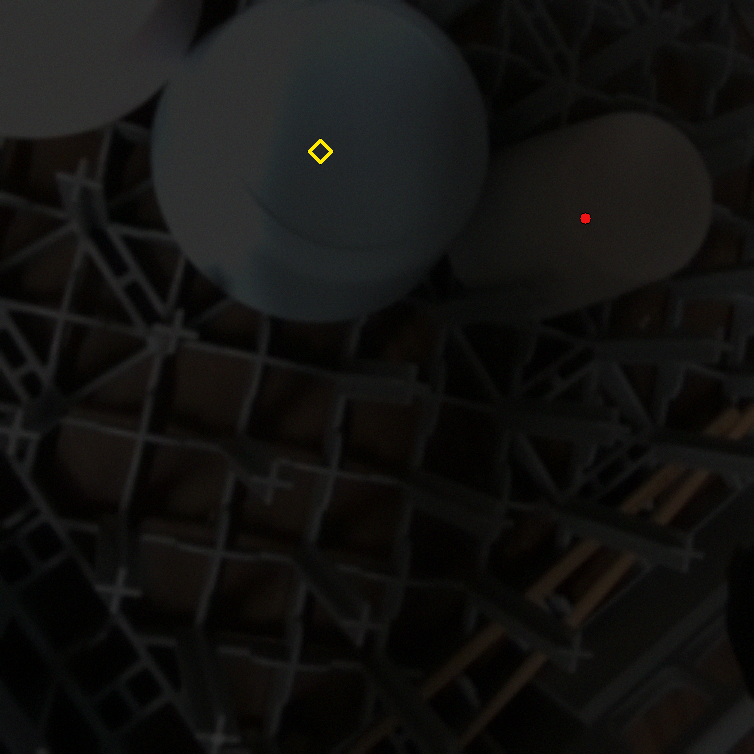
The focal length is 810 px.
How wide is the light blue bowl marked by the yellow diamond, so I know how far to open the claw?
100 mm
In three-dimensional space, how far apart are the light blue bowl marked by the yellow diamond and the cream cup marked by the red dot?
89 mm
